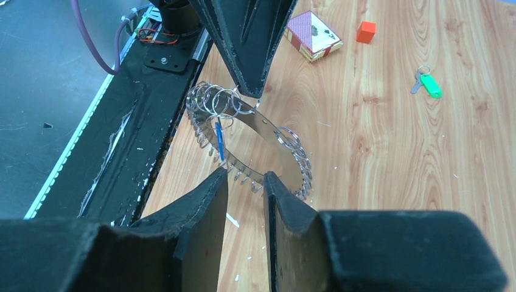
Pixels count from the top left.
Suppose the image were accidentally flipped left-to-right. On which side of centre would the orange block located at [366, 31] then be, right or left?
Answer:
left
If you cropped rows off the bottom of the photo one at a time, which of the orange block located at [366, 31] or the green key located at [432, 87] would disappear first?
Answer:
the green key
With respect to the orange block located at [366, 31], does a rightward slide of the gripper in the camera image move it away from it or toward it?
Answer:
toward it
